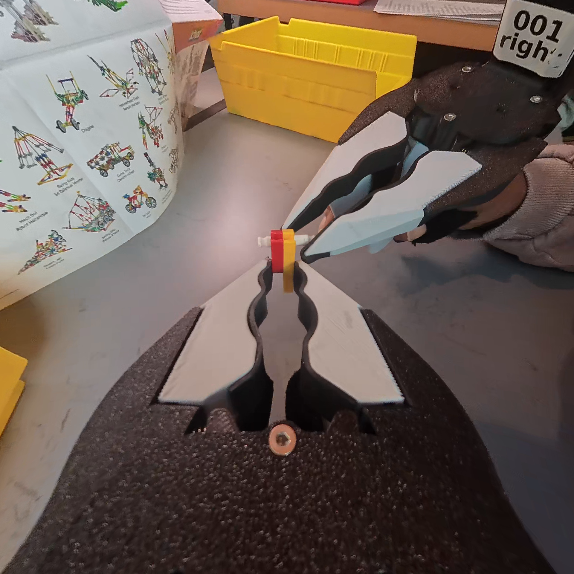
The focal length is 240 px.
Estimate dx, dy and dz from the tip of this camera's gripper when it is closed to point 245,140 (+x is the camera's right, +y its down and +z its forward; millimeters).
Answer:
(-70, -236, 259)

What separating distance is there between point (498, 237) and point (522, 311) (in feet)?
0.250

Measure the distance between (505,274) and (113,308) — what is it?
396 millimetres

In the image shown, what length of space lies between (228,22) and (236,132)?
1.341 meters

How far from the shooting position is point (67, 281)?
242 mm

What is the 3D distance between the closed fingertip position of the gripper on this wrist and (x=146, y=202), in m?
0.220

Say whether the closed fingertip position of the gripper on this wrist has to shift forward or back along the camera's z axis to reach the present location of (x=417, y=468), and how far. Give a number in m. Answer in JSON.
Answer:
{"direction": "back", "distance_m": 0.105}

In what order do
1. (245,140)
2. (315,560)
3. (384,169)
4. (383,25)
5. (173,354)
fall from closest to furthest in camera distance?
(315,560) < (173,354) < (384,169) < (245,140) < (383,25)

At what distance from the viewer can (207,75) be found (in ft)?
1.924

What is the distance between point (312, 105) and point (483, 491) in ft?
1.511

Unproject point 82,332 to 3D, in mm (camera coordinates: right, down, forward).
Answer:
(-180, 40, 212)

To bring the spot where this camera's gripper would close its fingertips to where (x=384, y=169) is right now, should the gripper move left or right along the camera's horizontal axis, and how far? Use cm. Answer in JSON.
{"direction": "right", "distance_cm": 6.4}

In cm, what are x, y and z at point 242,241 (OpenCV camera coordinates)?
(-5.2, -5.2, 27.8)

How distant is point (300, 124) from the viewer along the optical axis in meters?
0.410

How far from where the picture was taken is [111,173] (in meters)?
0.239

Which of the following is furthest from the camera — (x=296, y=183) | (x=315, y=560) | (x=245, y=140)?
(x=245, y=140)

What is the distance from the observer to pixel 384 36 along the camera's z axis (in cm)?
42.0

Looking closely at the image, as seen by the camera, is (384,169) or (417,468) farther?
(384,169)

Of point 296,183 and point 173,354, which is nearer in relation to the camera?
point 173,354

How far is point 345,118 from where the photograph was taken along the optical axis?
0.365 metres

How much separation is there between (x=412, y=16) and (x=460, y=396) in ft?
2.134

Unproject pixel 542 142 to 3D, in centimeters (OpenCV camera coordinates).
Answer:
(13.2, -7.5, 12.5)

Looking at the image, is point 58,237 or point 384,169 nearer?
point 384,169

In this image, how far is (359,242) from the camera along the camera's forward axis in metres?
0.131

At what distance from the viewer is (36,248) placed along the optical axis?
20.9 cm

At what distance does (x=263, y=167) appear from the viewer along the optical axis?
1.196ft

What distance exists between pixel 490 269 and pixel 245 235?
27.1cm
